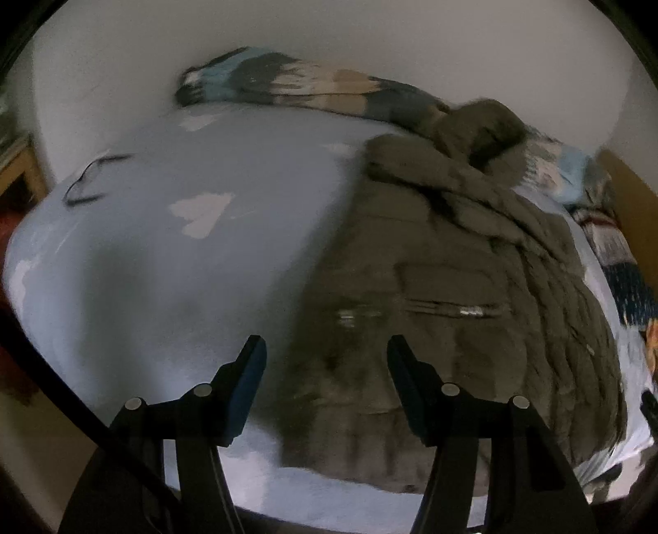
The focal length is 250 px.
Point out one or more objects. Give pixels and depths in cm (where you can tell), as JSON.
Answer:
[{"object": "olive-green padded jacket", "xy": [452, 312], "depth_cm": 21.5}, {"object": "patterned blanket", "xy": [295, 86], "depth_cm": 58.7}, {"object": "thin dark cord", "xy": [82, 200]}, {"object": "light blue bed", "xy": [184, 267], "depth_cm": 24.0}]

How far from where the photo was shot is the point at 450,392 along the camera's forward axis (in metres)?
0.070

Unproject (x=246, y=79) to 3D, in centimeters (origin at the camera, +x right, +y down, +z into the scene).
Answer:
(-24.3, -58.5, 56.6)

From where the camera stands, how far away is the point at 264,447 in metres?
0.157

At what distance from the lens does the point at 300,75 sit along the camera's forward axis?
0.605m

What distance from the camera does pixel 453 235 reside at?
0.939ft

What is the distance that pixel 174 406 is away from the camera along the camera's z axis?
6.5 cm

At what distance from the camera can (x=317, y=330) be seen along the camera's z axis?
0.600ft

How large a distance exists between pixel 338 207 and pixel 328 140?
0.828ft

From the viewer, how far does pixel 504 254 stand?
0.289 metres

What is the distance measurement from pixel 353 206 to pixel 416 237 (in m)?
0.084

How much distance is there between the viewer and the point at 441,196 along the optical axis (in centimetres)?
30.6

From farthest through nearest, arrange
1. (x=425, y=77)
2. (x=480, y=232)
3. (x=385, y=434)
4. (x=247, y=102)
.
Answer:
1. (x=425, y=77)
2. (x=247, y=102)
3. (x=480, y=232)
4. (x=385, y=434)

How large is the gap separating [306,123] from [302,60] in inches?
18.22

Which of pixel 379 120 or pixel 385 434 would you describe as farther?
pixel 379 120

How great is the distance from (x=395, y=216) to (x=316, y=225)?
0.320ft

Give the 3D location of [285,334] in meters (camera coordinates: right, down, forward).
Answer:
(-0.037, 0.052, 0.216)

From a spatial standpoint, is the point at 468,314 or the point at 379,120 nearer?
the point at 468,314
